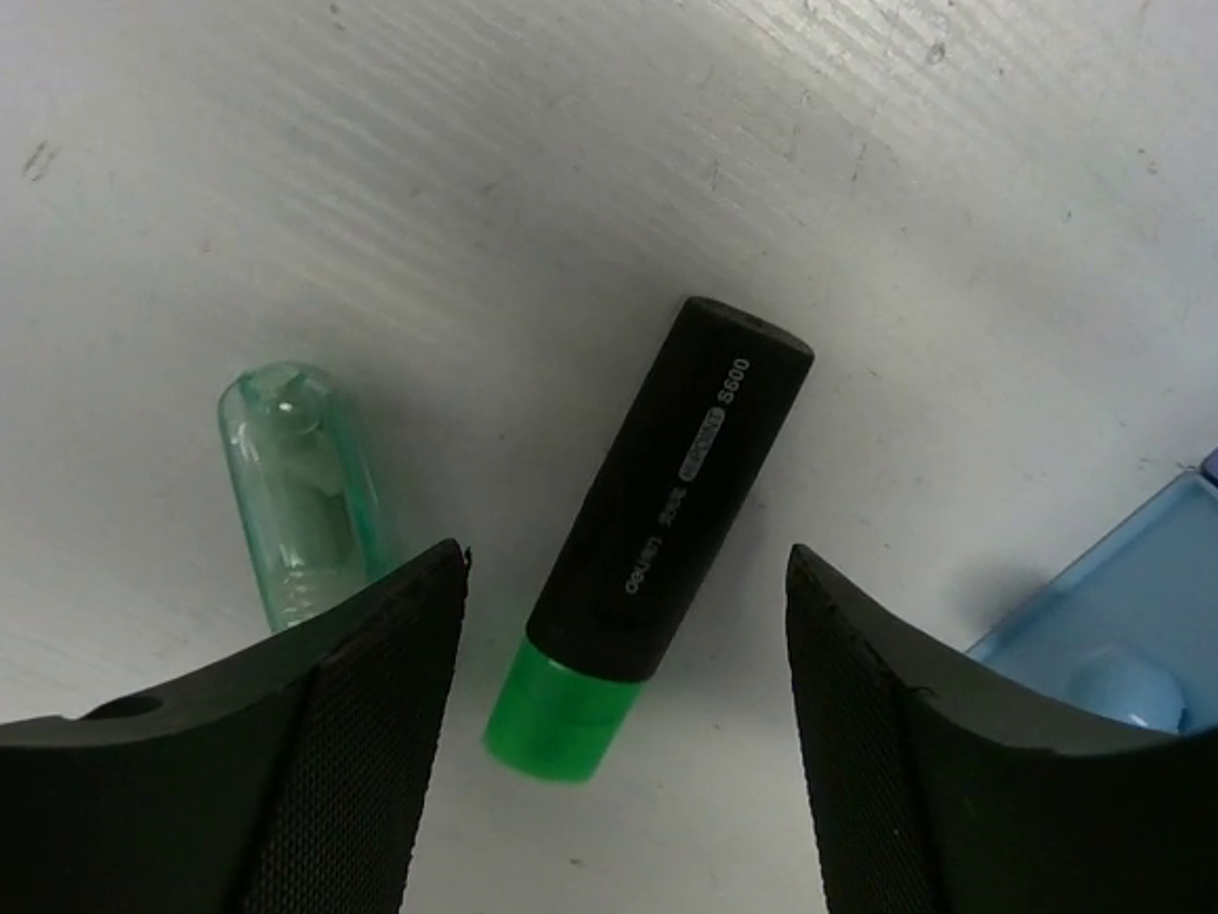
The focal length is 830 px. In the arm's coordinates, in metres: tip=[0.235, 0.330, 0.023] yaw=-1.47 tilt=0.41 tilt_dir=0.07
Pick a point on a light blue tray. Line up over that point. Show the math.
Light blue tray: at (1187, 627)
Where the gripper would land: (623, 563)
Offset right in the image: about 0.099 m
Offset up in the image: about -0.006 m
Image right, in the arm's axes = (cos(yaw), sin(yaw)) = (cos(-1.47), sin(-1.47)) = (0.101, -0.995)
Image up, in the arm's axes = (-sin(yaw), cos(yaw)) = (0.995, 0.101)
Move = offset right * image right + offset up * image up = 0.099 * (0.101, -0.995) + (-0.006) * (0.995, 0.101) = (0.004, -0.099) m
Target = tip + move = (0.235, 0.330) + (0.004, -0.099) = (0.239, 0.231) m
Distance to move = sqrt(0.004^2 + (-0.099)^2) = 0.099 m
Lined up to begin with (within 0.02 m)? 0.099 >= 0.02, so no
